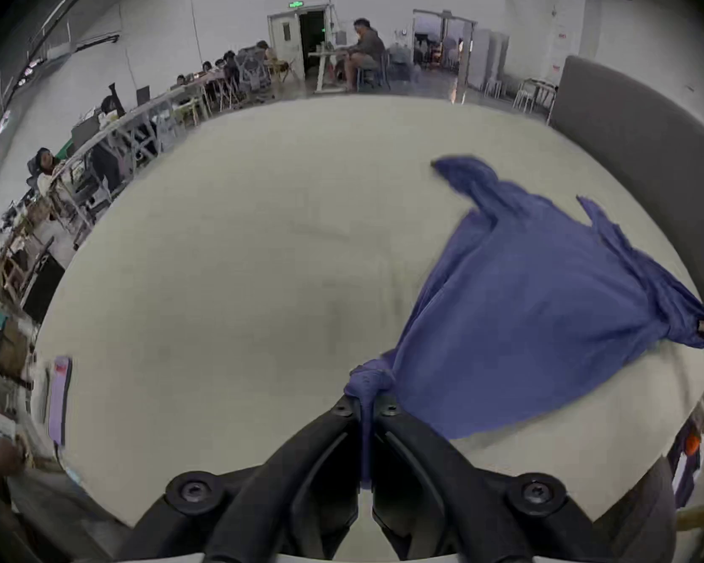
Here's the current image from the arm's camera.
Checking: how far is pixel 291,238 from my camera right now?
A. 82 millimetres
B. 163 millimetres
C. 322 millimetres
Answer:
C.
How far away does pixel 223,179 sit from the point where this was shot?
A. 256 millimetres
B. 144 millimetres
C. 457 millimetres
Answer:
C.
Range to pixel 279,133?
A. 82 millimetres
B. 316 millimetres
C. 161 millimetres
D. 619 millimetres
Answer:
D.
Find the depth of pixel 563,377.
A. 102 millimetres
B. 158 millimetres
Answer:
B.
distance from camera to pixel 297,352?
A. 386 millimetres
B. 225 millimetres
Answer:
B.
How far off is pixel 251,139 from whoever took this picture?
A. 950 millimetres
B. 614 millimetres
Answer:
B.
